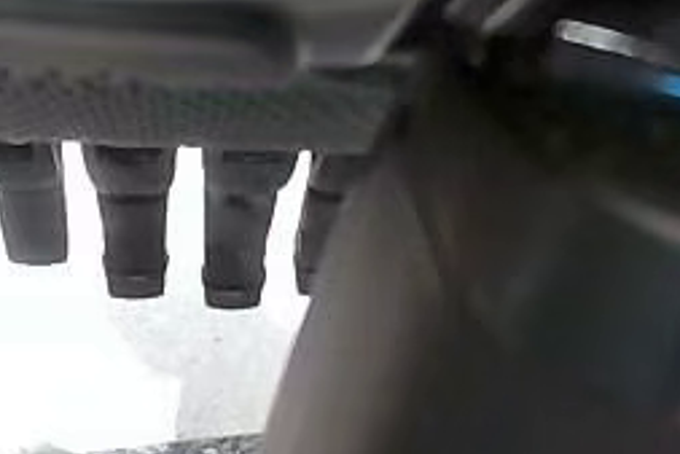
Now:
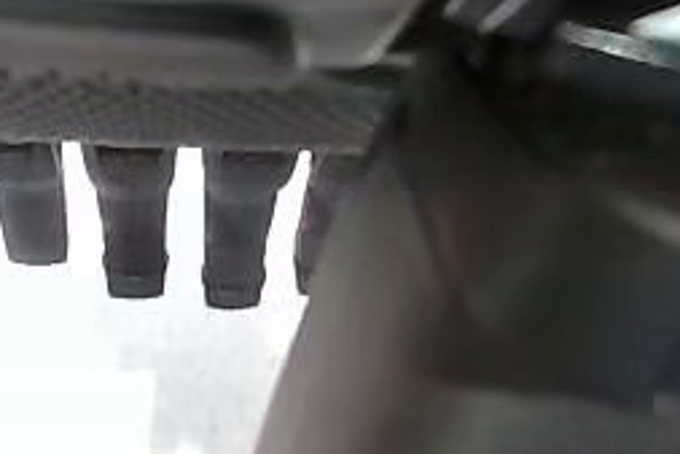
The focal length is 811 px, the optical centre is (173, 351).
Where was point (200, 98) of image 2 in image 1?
on the gripper
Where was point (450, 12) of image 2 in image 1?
on the gripper
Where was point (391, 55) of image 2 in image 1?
on the gripper
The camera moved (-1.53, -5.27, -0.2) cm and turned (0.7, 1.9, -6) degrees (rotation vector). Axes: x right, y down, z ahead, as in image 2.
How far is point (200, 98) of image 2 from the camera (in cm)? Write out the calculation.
In image 1: it moves with the camera, so can't triangulate
Depth ≈ 7.4 cm
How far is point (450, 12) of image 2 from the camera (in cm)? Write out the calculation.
In image 1: it moves with the camera, so can't triangulate
Depth ≈ 5.9 cm
